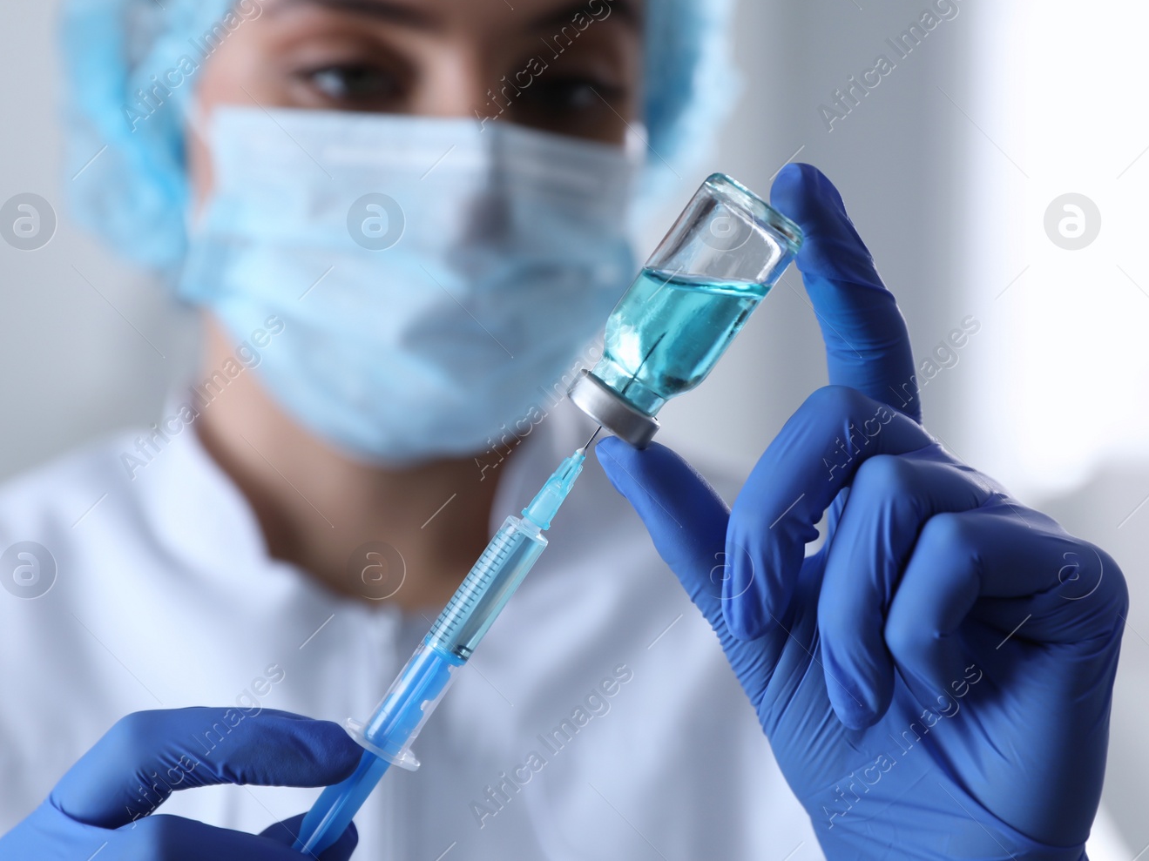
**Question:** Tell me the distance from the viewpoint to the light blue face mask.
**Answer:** Roughly 39.8 cm from the viewpoint.

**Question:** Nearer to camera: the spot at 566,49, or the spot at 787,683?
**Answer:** That's the spot at 787,683.

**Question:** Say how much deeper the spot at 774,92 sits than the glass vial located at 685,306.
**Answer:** Depth difference is 29.5 cm.

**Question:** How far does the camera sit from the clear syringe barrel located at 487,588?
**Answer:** 27.4 cm or so.

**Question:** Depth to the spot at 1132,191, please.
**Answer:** It's 43.9 cm away.

